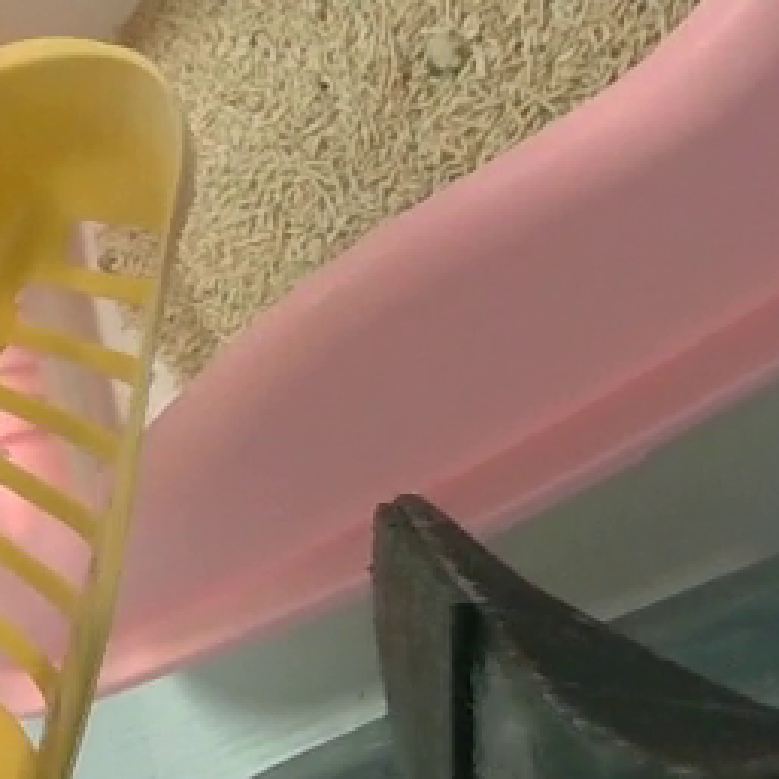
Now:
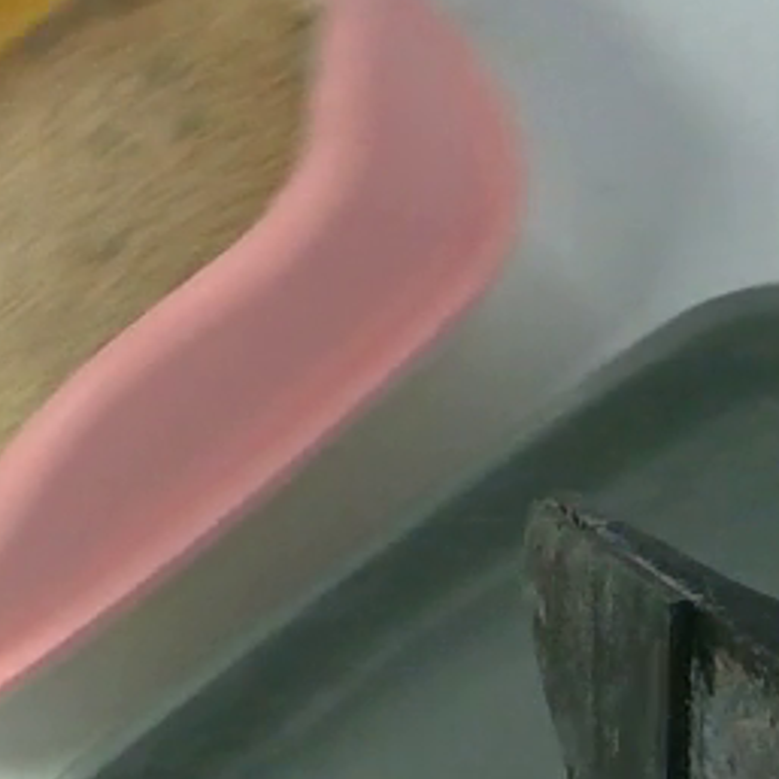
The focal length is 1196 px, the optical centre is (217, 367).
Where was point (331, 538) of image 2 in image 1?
[702, 522]
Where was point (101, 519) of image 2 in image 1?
[341, 476]
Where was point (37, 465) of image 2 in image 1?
[246, 396]
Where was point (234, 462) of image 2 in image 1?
[555, 423]
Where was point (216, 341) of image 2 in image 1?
[541, 251]
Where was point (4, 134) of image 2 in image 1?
out of view
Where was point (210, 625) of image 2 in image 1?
hidden
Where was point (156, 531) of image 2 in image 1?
hidden
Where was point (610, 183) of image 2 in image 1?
out of view
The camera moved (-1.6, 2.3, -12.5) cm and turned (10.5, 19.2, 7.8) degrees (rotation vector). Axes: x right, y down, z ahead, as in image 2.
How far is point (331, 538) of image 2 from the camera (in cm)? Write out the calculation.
In image 1: (702, 522)
Lens distortion: small
Corrected for the turn = (702, 522) rotated by (-10.5, -19.2, -7.8) degrees = (316, 694)
Disparity in y = 694 − 538 = 156 px
Pixels from centre = 694 − 367 = 327 px
Depth = (focal length × move down − pixels from centre × move ahead) / disparity = (1196 × 2.3 − 327 × (-12.5)) / 156 = (2750.8 − (-4087.5)) / 156 = 6838.3 / 156 = 43.8 cm
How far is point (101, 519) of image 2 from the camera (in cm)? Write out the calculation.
In image 1: (341, 476)
Lens distortion: small
Corrected for the turn = (341, 476) rotated by (-10.5, -19.2, -7.8) degrees = (-37, 719)
Disparity in y = 719 − 519 = 200 px
Pixels from centre = 719 − 367 = 352 px
Depth = (focal length × move down − pixels from centre × move ahead) / disparity = (1196 × 2.3 − 352 × (-12.5)) / 200 = (2750.8 − (-4400)) / 200 = 7150.8 / 200 = 35.8 cm
